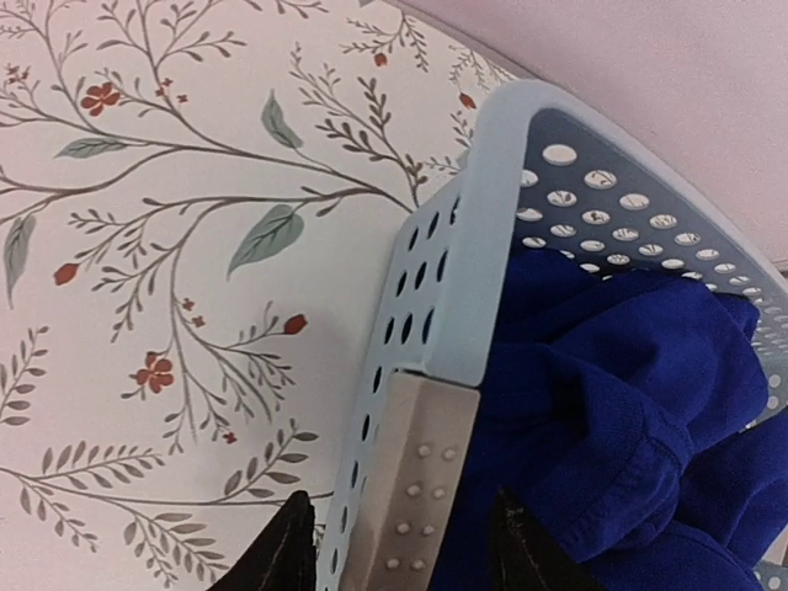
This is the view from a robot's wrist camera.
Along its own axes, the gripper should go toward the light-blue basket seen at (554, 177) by 40 millimetres right and 71 millimetres up.
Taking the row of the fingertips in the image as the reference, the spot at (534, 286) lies above it.
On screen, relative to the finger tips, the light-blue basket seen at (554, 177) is higher.
